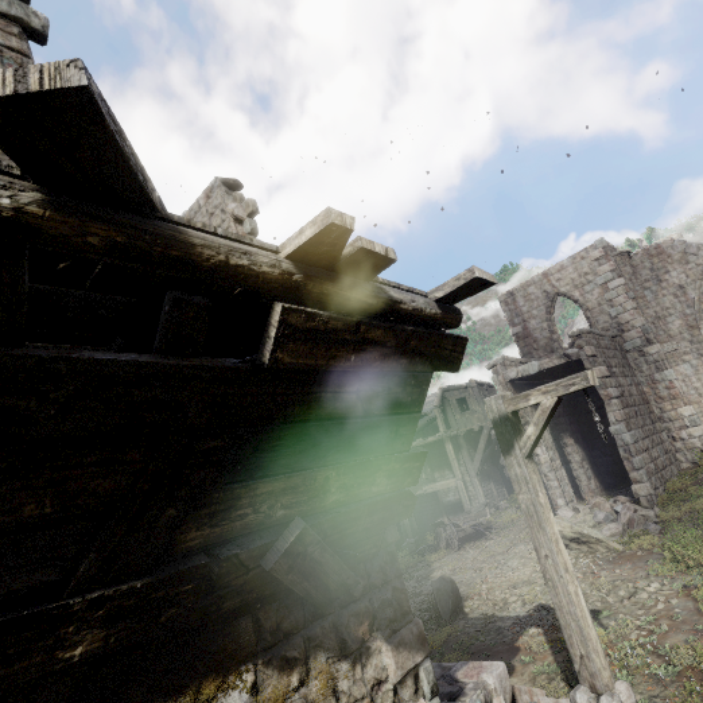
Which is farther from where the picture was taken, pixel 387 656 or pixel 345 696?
pixel 387 656

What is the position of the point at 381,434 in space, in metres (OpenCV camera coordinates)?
(0.33, 0.88, 4.66)

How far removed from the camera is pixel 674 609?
28.1ft

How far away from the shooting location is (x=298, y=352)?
3.28 metres

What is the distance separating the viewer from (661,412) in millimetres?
18502

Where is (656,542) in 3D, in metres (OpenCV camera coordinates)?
(8.19, 5.08, 11.60)

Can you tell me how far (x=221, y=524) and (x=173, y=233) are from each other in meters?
2.24

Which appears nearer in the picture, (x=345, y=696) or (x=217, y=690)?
(x=217, y=690)

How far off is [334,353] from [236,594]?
7.46 ft

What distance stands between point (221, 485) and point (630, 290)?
21.8m

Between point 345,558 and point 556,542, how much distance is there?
2.83 meters

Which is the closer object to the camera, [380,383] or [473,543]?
[380,383]

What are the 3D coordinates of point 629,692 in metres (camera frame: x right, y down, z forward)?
(3.21, 3.93, 5.07)

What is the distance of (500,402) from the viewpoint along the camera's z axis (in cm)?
609

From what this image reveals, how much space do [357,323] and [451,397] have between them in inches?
1033

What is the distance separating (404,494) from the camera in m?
5.36

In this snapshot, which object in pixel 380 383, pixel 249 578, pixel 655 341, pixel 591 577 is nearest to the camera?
pixel 249 578

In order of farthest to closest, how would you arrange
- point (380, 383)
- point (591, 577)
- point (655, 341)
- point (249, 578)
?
point (655, 341), point (591, 577), point (380, 383), point (249, 578)

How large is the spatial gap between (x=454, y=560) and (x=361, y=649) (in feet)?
48.7

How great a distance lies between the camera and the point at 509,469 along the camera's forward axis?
5.98 metres

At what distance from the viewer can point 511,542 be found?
1736 centimetres

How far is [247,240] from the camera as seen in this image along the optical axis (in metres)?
2.95

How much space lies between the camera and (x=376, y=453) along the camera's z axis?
15.4ft
